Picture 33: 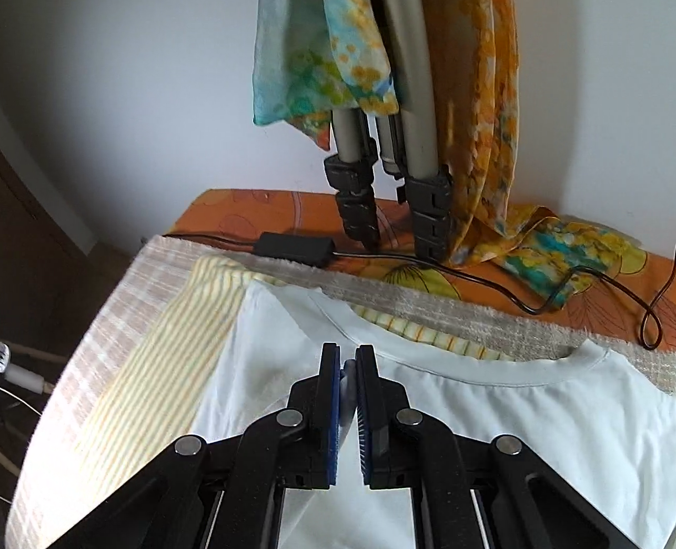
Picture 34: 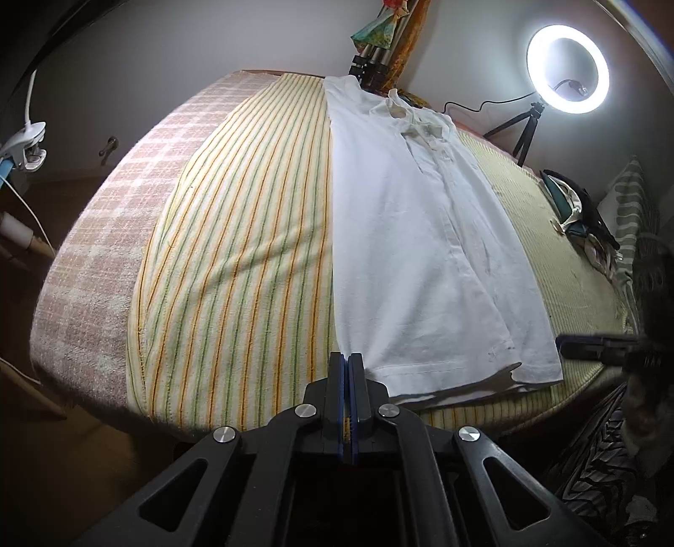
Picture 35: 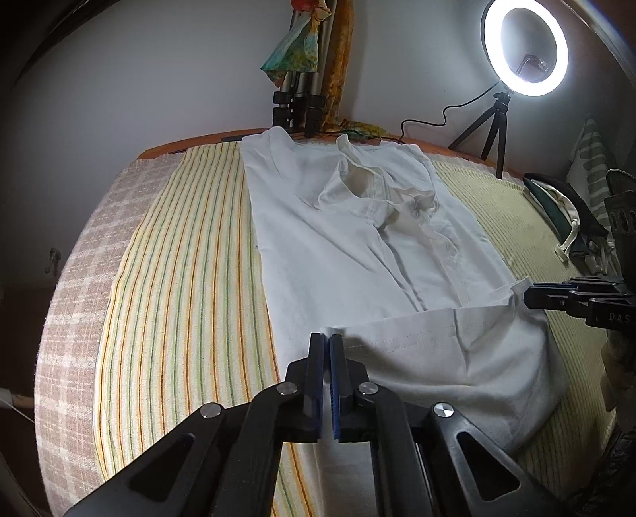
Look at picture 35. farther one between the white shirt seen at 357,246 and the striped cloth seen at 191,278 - The white shirt
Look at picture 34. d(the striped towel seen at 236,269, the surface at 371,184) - 14.3 centimetres
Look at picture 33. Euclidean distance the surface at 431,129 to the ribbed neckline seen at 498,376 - 12.8 centimetres
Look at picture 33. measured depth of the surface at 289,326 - 19.1 centimetres
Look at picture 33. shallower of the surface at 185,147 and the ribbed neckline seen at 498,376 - The ribbed neckline seen at 498,376
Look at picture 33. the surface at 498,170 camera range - 16.5 centimetres
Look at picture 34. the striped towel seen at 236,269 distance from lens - 15.0 centimetres
